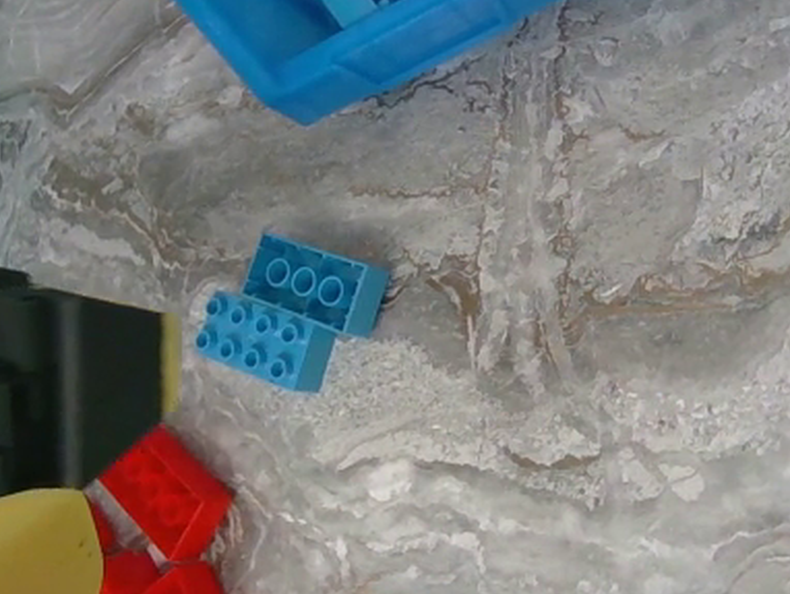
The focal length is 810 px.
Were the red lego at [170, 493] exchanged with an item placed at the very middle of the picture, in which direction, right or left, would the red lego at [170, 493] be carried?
right
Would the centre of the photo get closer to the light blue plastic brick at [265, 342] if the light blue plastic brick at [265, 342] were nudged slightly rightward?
yes
